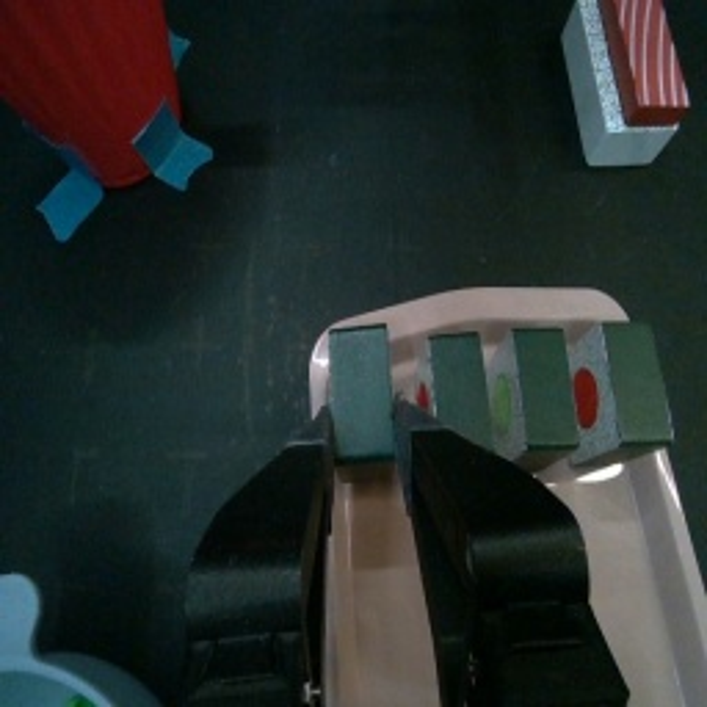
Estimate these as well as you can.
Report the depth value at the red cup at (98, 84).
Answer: Approx. 17.3 cm
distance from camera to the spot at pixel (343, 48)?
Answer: Approx. 25.1 cm
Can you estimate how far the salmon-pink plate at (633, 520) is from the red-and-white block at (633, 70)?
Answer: Approx. 16.1 cm
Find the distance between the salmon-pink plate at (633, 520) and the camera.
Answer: Approx. 18.7 cm
